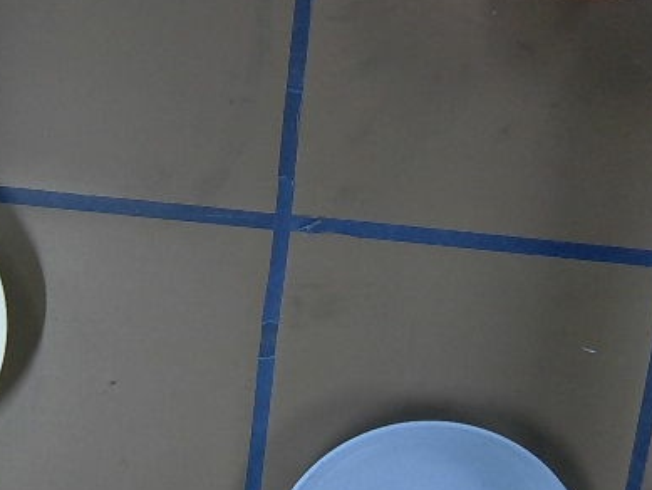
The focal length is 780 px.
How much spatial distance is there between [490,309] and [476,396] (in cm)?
5.5

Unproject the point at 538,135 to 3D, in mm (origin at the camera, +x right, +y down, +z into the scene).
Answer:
(125, -65, 478)

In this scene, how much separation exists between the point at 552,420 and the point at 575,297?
0.078m

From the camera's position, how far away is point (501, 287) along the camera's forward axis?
1.595ft

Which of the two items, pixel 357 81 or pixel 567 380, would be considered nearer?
pixel 357 81

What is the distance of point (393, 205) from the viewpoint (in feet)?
1.558

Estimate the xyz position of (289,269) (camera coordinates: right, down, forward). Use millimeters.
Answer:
(-22, 15, 474)

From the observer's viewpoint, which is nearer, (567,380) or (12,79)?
(12,79)

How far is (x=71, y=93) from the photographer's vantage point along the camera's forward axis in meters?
0.451

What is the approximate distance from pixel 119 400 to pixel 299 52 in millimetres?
237

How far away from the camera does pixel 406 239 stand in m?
0.478

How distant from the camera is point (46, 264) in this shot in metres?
0.460

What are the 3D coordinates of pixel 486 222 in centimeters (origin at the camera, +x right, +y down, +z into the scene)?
(9.6, -1.3, 48.1)

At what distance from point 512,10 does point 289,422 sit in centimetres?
27.8

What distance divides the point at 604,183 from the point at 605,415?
5.63 inches

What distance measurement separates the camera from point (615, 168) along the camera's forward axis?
48.4cm

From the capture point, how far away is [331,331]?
1.575 ft

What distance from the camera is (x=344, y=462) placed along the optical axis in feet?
1.570

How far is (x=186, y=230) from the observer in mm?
466

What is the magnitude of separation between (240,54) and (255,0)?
0.031 meters
